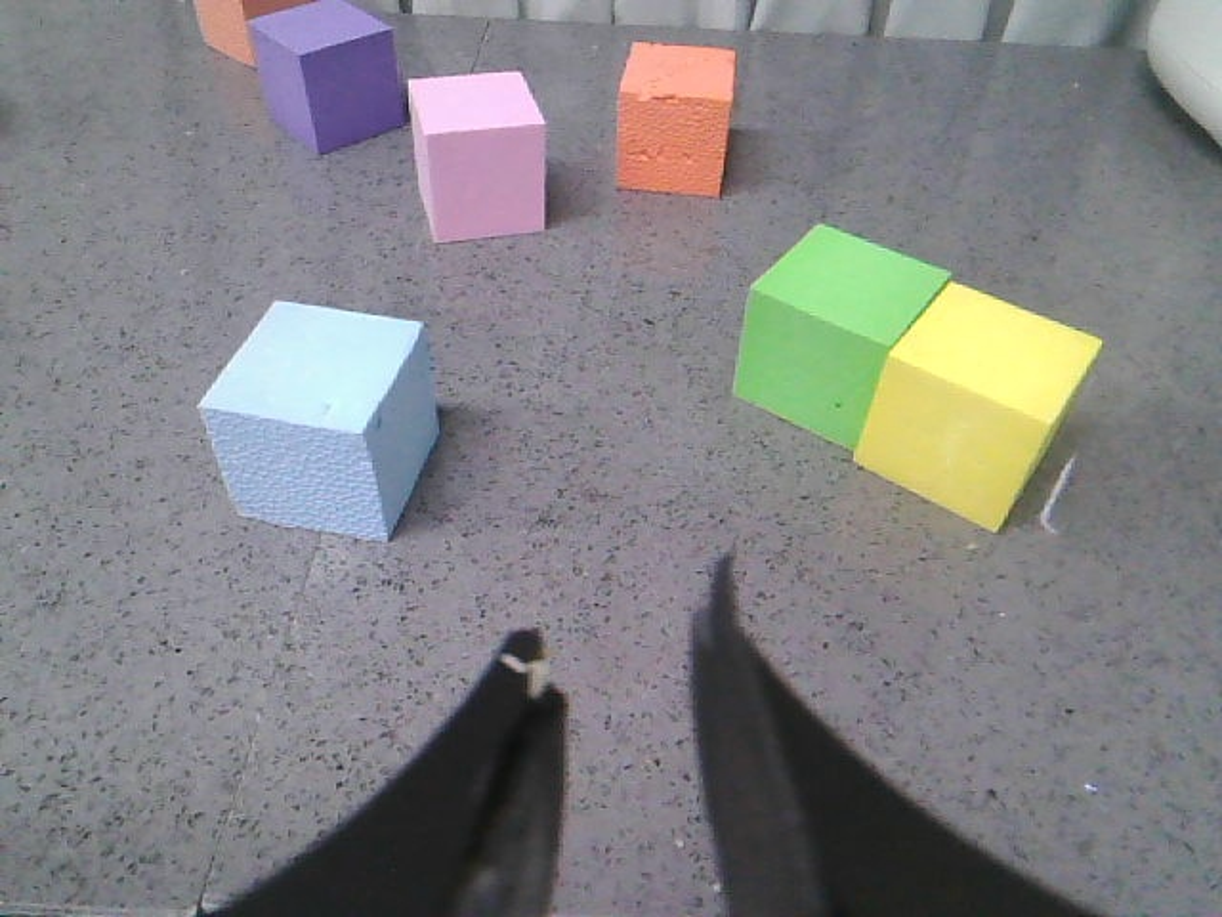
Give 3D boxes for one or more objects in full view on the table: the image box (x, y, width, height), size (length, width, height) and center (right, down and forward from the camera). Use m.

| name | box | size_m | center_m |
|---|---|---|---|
| light blue cube | [199, 302, 240, 239] | [0.061, 0.061, 0.059] | [-0.104, -0.012, 0.355] |

